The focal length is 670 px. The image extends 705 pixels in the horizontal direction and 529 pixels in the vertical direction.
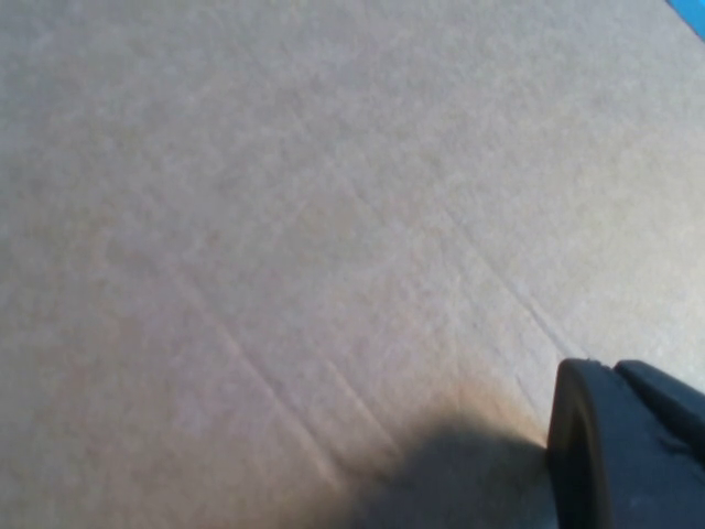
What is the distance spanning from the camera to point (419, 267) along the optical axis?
130 millimetres

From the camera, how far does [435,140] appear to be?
15.0 cm

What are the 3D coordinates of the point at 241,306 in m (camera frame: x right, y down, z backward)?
(-0.018, 0.006, -0.109)

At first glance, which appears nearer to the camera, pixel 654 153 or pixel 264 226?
pixel 264 226

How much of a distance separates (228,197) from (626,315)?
90 millimetres

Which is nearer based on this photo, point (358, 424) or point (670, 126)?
point (358, 424)

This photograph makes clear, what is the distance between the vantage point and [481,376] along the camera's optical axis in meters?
0.123

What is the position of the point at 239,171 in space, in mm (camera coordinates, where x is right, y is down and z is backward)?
(-21, -18, -122)

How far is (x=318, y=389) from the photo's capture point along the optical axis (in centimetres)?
10.8

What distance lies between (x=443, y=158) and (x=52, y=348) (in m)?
0.090

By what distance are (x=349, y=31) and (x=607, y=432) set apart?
106 millimetres

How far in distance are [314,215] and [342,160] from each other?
1.6 cm

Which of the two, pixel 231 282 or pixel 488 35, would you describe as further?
pixel 488 35

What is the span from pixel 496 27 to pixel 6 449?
0.511ft

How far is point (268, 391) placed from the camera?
10.4 cm

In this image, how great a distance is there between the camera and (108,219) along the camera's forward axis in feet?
0.349

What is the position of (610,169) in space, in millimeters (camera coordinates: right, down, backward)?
(66, -26, -174)

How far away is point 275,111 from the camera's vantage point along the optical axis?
0.133m

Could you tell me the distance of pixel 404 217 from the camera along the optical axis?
0.135m

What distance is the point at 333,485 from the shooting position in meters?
0.102

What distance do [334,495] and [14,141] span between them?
7.4 centimetres
